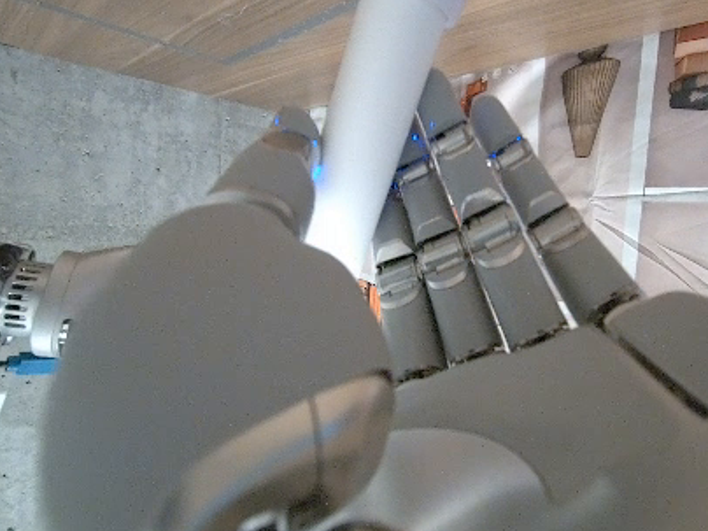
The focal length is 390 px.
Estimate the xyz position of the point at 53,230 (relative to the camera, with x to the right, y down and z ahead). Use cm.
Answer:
(-48.9, -5.5, 75.9)

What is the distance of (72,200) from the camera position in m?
0.773

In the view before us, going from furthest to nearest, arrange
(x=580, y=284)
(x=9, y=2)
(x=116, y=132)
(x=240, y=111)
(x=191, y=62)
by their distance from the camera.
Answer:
(x=240, y=111), (x=116, y=132), (x=191, y=62), (x=9, y=2), (x=580, y=284)

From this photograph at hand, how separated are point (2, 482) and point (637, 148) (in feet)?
3.412

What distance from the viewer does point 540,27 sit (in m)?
0.439

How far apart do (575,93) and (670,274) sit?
0.842 feet

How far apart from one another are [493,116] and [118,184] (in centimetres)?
83.2

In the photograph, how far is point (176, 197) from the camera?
878 mm

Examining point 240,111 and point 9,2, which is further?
point 240,111

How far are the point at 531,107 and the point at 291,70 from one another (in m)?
0.398

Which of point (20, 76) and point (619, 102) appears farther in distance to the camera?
point (20, 76)

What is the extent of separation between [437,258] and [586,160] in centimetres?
49.6

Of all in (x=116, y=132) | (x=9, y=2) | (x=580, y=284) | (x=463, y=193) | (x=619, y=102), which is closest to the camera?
(x=580, y=284)

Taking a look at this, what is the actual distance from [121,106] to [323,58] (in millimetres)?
416

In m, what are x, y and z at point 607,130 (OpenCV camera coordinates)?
(0.341, -0.168, 0.470)

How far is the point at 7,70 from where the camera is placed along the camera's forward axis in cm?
70.8

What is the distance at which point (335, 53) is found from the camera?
0.591 metres

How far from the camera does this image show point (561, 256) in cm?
10.3

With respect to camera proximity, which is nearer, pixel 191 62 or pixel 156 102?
pixel 191 62

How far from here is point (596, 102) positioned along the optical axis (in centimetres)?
47.6

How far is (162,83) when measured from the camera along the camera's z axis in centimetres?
82.4

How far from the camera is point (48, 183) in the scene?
2.460ft

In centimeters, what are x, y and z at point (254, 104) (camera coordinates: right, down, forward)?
(-20.9, -33.2, 92.6)
